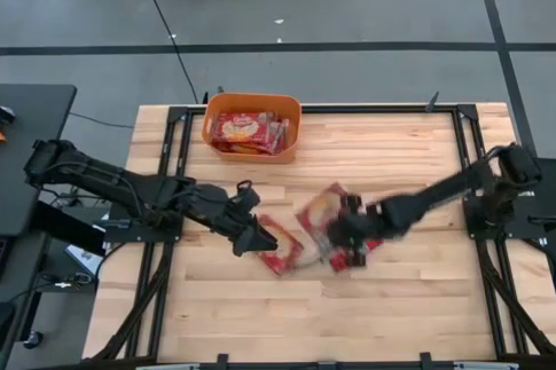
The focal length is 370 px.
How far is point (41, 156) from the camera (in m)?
0.71
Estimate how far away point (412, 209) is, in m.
0.73
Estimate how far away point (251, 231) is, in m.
0.69
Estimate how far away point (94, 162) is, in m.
0.69
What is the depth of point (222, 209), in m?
0.74
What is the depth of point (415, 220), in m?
0.73
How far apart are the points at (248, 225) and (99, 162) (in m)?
0.31
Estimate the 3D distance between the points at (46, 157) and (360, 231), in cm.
64.2
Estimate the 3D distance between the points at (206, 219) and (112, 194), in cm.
26.6
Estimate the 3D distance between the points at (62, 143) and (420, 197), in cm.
71.1
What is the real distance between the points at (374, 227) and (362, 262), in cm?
15.0
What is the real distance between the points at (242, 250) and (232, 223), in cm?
7.5
